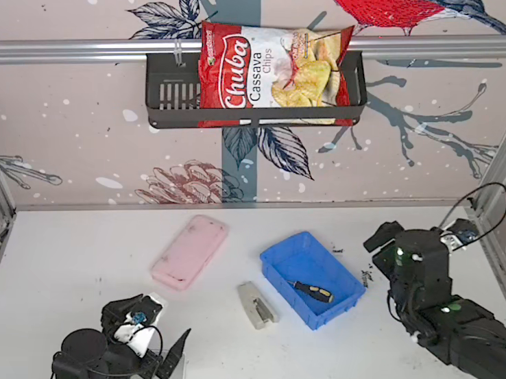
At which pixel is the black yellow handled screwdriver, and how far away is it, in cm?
(322, 294), 103.6 cm
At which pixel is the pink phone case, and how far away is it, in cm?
(187, 250), 113.1 cm
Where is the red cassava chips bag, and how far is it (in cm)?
(243, 66), 89.1 cm
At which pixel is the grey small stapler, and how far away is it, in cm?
(259, 313), 100.2 cm
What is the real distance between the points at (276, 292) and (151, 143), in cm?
44.0
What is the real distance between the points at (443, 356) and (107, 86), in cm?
79.9
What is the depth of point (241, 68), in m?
0.896
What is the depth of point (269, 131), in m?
1.127
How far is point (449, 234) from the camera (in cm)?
73.7
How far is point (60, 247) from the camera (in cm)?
116.9
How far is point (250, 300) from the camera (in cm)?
103.4
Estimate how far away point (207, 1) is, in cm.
91.3
